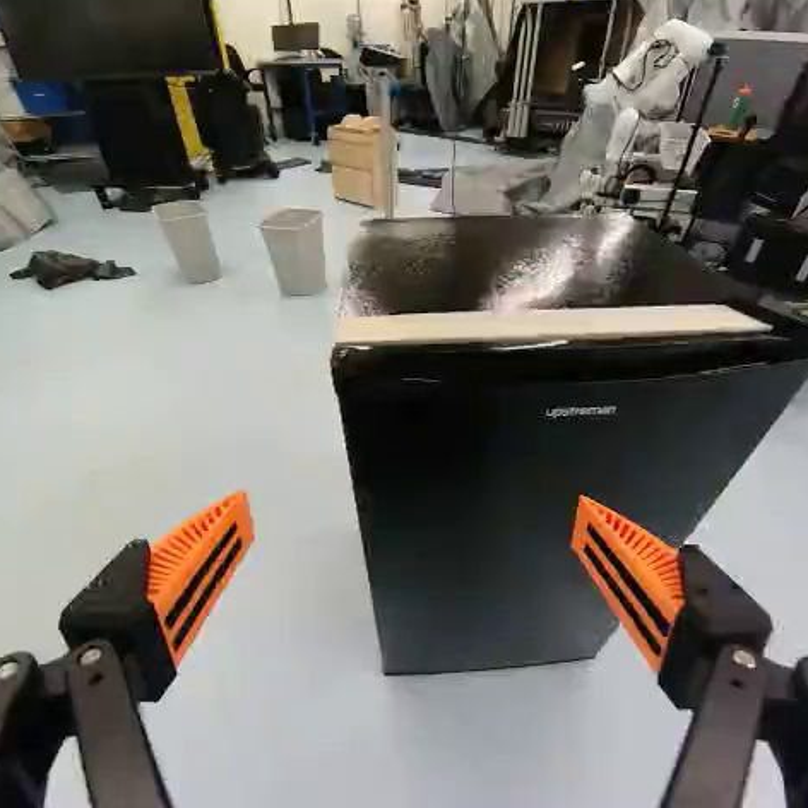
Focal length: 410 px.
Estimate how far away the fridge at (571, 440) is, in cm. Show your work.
Actual size ≈ 46.1 cm
Edge pixels: (347, 448), (764, 435)
Apparent size = sqrt((764 - 347)^2 + (448 - 435)^2) = 417 px
Depth = focal length * actual size / apparent size = 410 * 46.1 / 417 = 45.3 cm
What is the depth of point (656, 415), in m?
0.418
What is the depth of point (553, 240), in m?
0.583
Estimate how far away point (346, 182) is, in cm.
343.9
